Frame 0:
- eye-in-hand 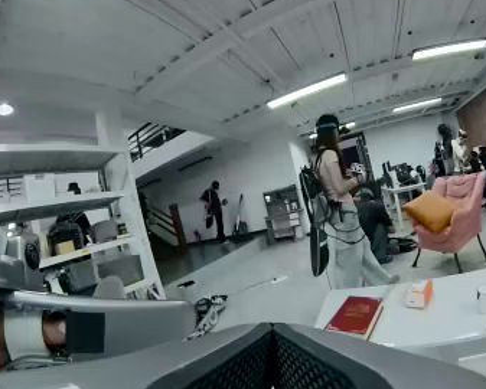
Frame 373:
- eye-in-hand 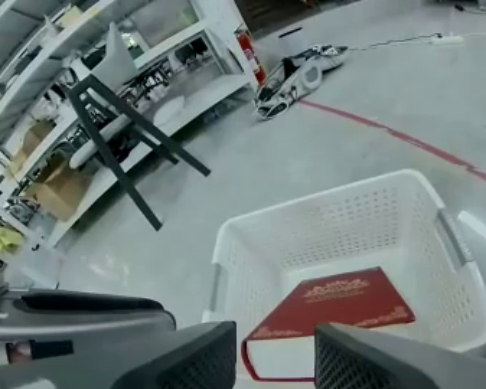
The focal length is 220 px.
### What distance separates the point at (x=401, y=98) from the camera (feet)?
Its depth is about 2.4 ft.

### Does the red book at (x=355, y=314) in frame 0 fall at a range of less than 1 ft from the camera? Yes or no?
no

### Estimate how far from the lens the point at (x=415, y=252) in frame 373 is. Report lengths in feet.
Looks like 1.0 ft.

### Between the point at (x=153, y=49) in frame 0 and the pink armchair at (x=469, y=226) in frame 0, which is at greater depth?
The point at (x=153, y=49) in frame 0 is further away.

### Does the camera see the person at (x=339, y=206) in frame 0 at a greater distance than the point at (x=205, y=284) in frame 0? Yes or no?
no

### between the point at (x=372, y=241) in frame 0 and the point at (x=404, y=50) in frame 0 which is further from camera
the point at (x=404, y=50) in frame 0

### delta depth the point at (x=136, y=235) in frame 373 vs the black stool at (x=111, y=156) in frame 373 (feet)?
The gap is 0.8 ft.

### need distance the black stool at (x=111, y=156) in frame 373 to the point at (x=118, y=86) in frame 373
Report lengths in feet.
About 0.8 ft, straight-line.

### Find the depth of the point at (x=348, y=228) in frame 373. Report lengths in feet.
Somewhere near 1.2 ft.

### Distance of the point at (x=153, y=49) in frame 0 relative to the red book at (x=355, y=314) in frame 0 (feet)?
9.4 ft or so.

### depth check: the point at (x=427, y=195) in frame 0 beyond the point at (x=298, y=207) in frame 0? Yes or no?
no

